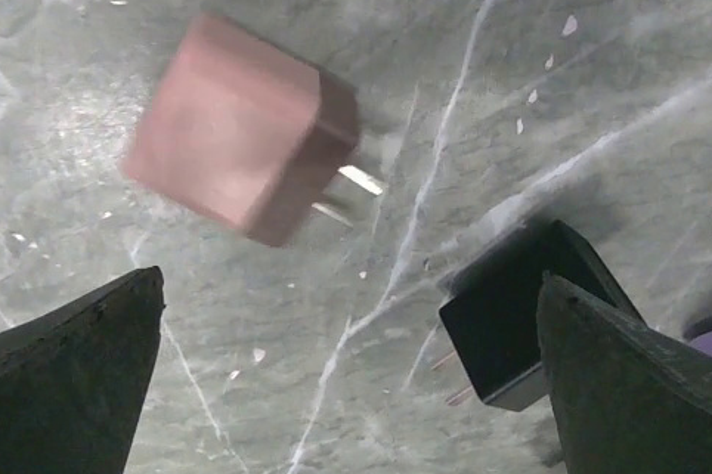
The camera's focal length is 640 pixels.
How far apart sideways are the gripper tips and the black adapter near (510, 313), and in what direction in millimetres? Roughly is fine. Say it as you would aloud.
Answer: forty-six millimetres to the right
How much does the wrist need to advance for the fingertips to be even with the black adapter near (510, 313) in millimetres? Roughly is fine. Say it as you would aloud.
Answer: fourteen millimetres
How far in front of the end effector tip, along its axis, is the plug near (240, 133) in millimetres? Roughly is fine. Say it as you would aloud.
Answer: twenty-six millimetres
